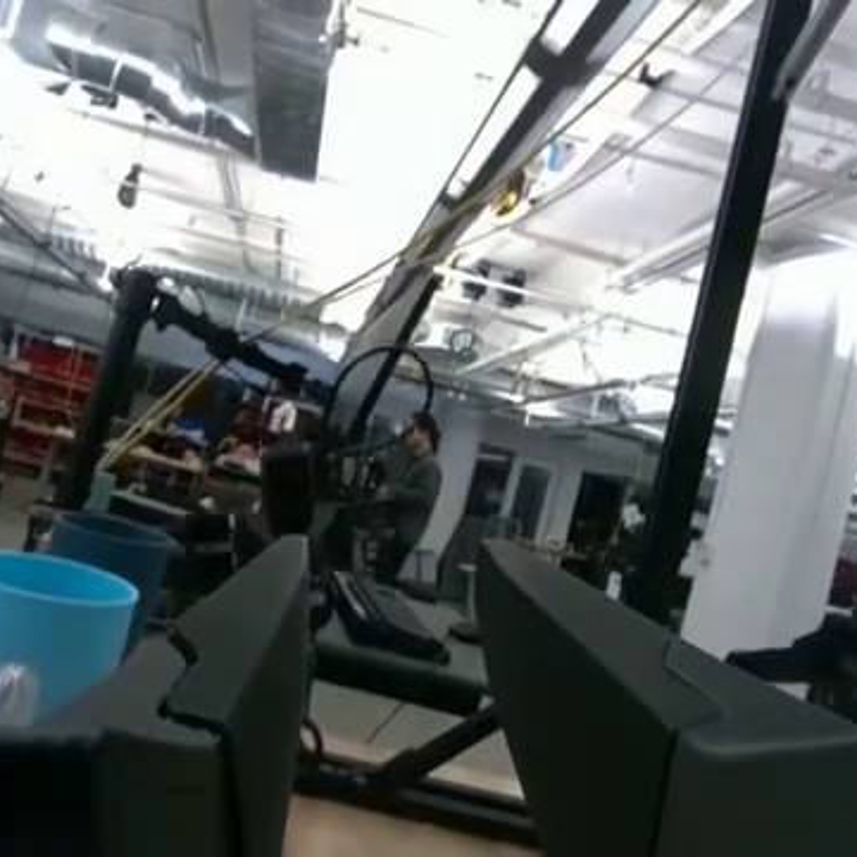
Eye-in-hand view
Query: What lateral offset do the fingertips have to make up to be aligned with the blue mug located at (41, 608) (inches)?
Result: Left 5.4 in
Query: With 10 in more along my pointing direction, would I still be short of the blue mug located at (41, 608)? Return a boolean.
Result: False
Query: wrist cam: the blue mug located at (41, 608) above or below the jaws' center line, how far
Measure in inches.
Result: Down 5.3 in
